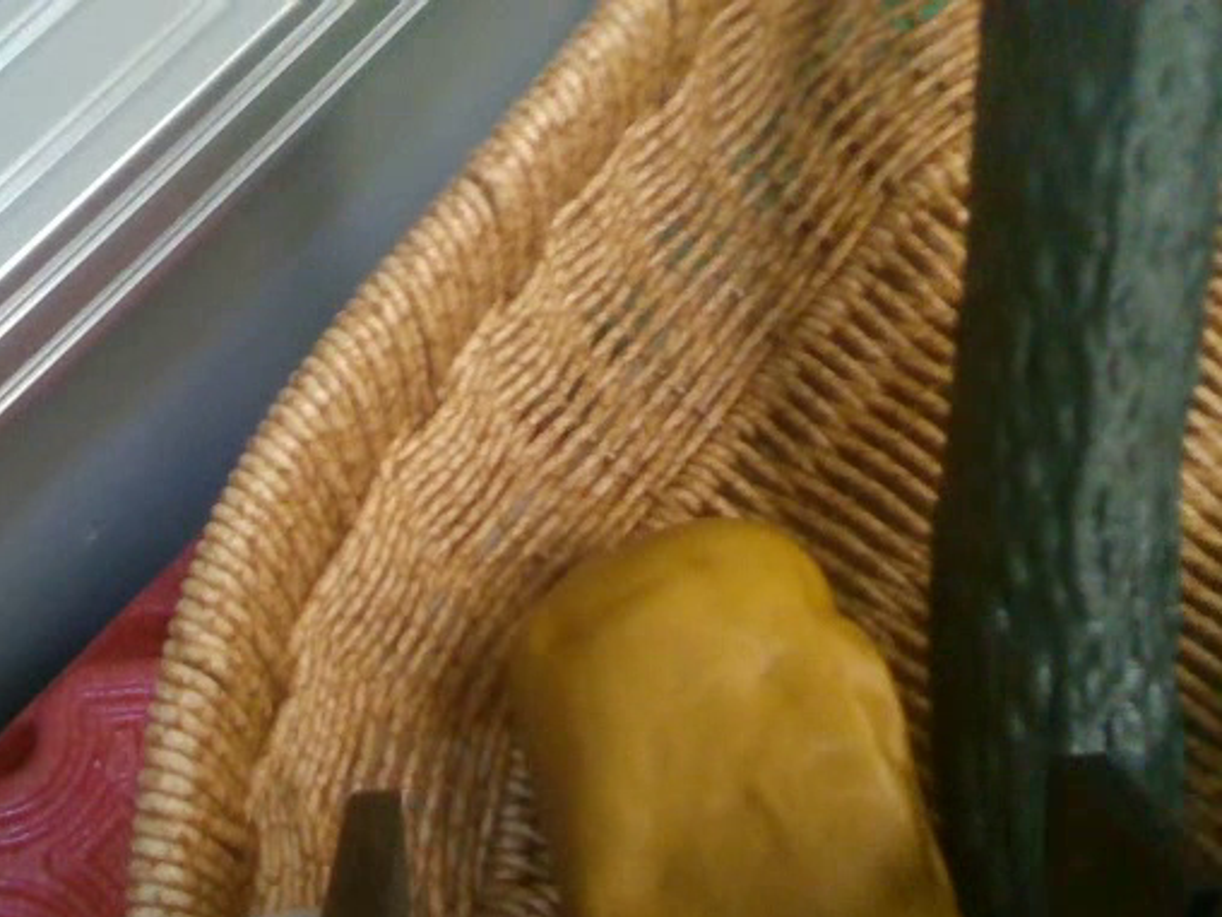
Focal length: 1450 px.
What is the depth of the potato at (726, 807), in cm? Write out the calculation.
Actual size ≈ 5.4 cm
Edge pixels: (553, 858), (911, 755)
Size in the image = √((911 - 553)² + (858 - 755)²) = 373 px
Distance from the camera = focal length · actual size / size in the image = 1450 · 5.4 / 373 = 21.0 cm
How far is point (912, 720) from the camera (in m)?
0.238
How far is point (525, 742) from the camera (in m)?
0.228
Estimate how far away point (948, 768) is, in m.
0.222
